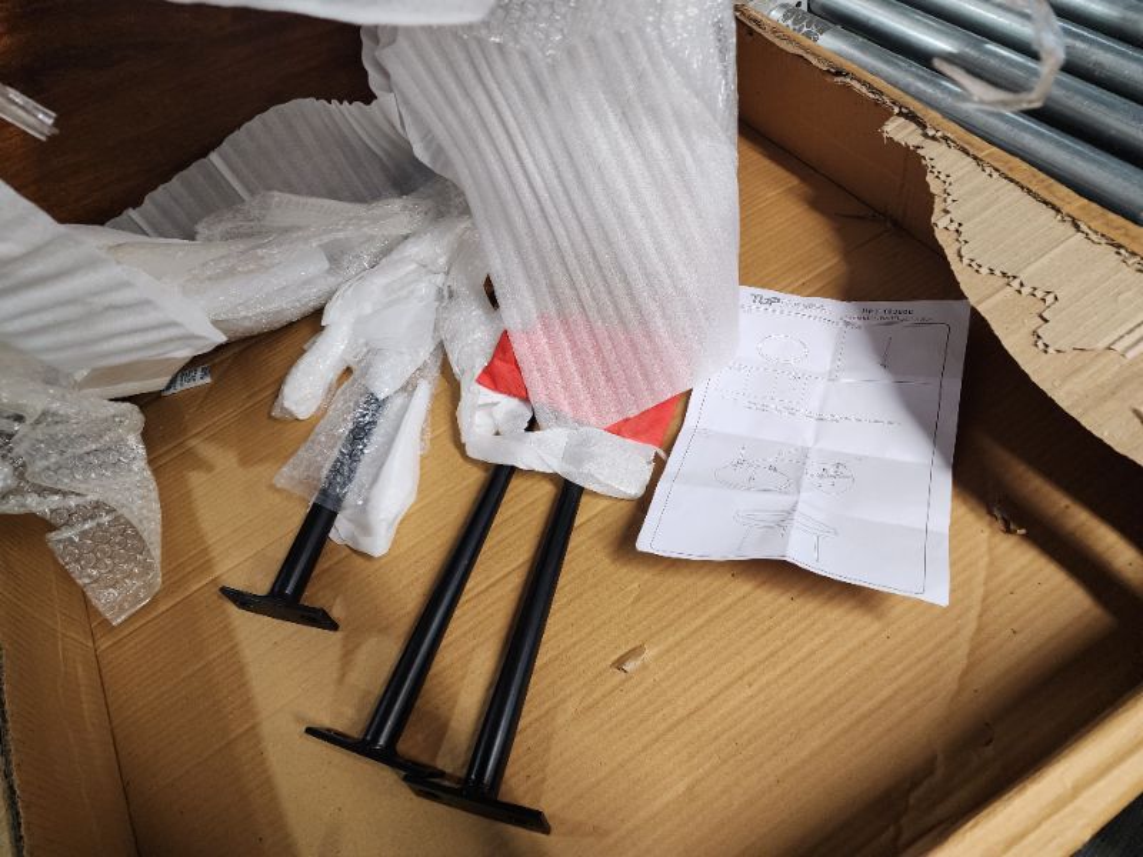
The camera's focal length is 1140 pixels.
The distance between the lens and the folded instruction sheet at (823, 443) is 99.7 centimetres.
